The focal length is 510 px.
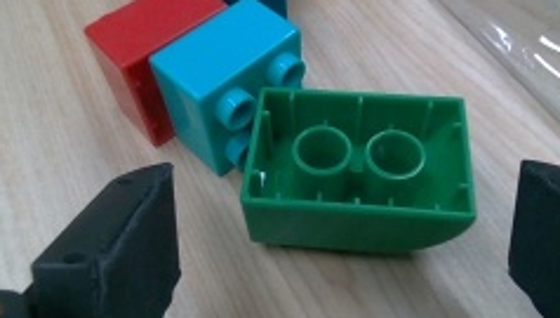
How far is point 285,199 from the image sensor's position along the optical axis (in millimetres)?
115

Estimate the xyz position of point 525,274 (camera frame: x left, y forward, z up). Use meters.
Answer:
(-0.047, 0.095, -0.022)

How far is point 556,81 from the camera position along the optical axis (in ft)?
0.49

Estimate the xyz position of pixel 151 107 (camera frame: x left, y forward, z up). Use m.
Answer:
(0.033, 0.133, 0.013)

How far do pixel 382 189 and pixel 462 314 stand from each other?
3.4 cm

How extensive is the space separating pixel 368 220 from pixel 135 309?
2.02 inches

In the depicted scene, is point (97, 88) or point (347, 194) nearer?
point (347, 194)

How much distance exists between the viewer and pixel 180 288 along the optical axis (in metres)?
0.12

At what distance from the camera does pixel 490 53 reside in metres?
0.16

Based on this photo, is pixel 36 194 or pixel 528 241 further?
pixel 36 194

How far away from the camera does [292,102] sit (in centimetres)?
12.0

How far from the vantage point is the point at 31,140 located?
5.85 inches

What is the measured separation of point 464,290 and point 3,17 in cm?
17.1

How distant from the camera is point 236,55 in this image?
120 mm

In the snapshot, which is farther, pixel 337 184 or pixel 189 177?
pixel 189 177

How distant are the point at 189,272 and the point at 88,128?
56mm

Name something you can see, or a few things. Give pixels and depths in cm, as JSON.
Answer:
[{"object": "green brick", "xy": [356, 168], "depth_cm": 11.5}]

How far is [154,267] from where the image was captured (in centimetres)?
8.2
